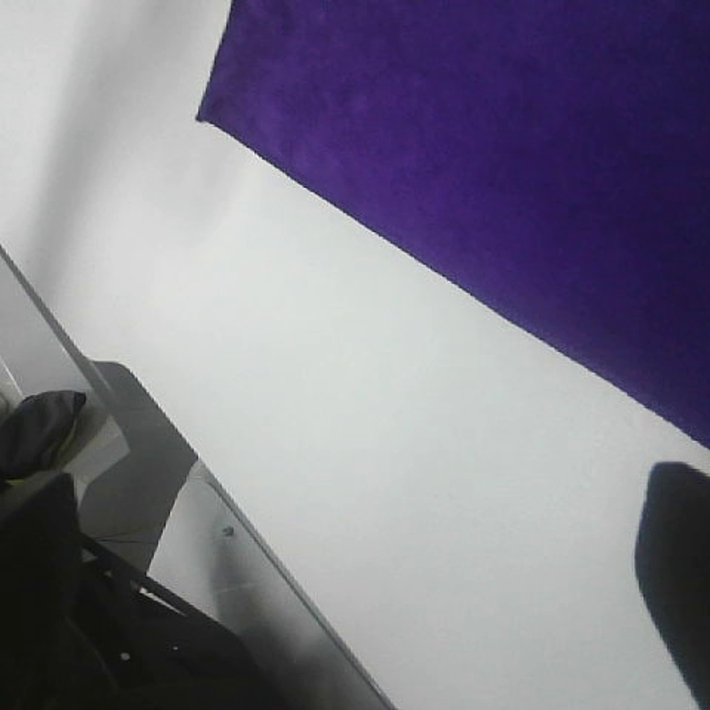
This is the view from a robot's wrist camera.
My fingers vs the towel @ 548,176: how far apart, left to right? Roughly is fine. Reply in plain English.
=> About 3 inches right.
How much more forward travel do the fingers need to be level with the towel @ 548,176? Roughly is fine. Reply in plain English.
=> Looks like 7 inches.
